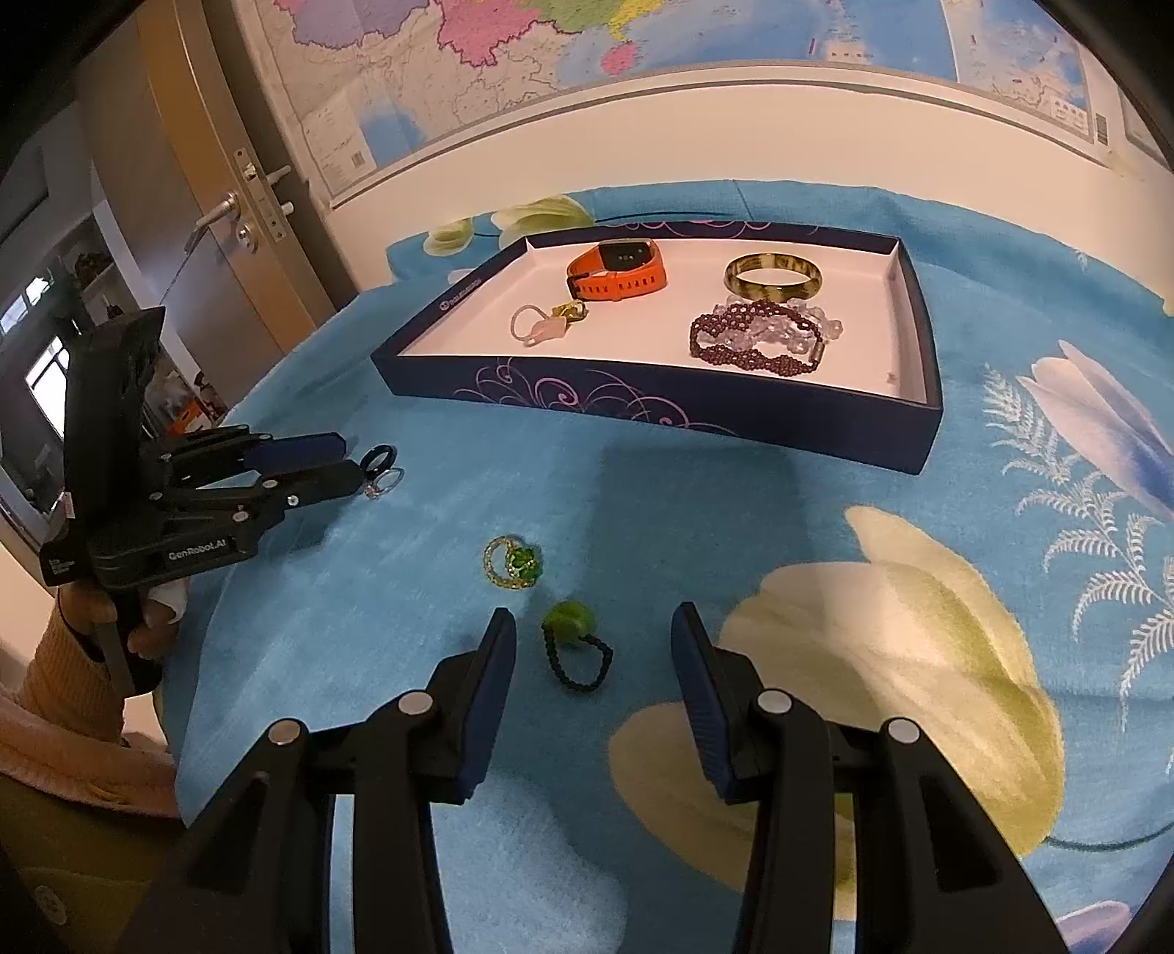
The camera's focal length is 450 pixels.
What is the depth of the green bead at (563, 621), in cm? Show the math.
Physical size ≈ 1.6 cm
Edges: (542, 621), (595, 621)
Size in pixels = 595 − 542 = 53 px
Distance = focal length × physical size ÷ size in pixels = 450 × 1.6 ÷ 53 = 13.6 cm
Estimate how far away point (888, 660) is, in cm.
10.0
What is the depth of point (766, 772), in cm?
6.2
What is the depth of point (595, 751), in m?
0.110
